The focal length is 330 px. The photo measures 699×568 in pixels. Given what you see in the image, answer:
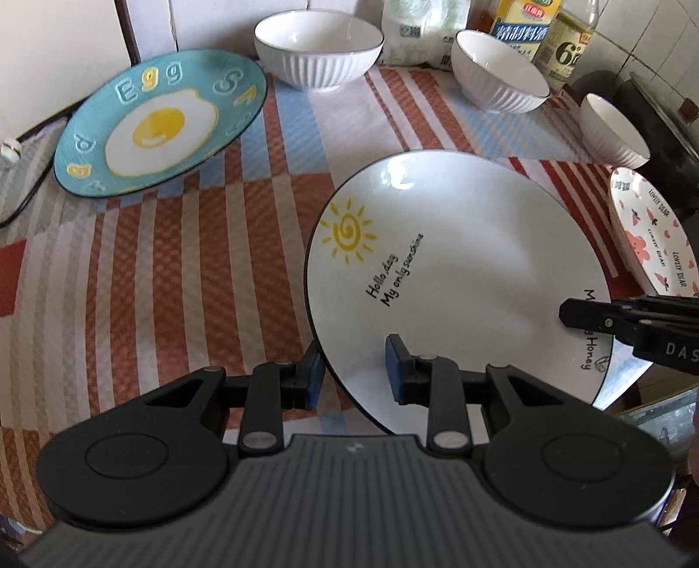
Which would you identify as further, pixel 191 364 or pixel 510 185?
pixel 510 185

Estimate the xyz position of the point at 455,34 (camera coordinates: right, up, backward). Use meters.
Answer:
(0.116, 0.280, -0.279)

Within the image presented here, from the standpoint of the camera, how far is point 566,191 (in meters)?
0.27

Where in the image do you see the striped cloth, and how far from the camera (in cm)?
(175,262), 18.5 cm

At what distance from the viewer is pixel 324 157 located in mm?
236

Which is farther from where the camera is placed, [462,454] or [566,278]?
[566,278]

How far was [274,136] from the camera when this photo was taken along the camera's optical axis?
0.24m

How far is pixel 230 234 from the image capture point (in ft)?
0.65

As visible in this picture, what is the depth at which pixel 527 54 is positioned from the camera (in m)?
0.29

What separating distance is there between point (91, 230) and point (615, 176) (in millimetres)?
507

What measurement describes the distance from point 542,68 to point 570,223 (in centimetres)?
30.8

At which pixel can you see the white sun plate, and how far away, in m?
(459, 280), 0.204 m

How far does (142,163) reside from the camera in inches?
8.27

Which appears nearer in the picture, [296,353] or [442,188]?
[296,353]

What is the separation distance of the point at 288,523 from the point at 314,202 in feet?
0.66

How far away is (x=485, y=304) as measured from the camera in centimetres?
20.0

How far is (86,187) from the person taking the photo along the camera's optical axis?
0.18 metres

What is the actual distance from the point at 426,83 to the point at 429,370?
1.055ft

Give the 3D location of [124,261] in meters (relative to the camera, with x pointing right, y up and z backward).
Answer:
(-0.155, 0.012, -0.179)
